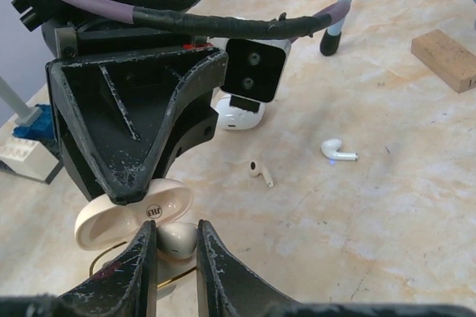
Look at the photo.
- how much further does the gripper need to advance to be level with the wooden block at pixel (465, 72)
(Unit: inches) Just the number.
= 7.0
- Which way must you shift to be aligned with the wooden block at pixel (465, 72): left or right?
= right
- Should the hand be moved left or right to match up with the tiny white earbud at pixel (256, 168)?
= right
- Tell me whether the jaws would still fall short of the tiny white earbud at pixel (256, 168) once pushed 3.8 inches along their axis.
= Yes
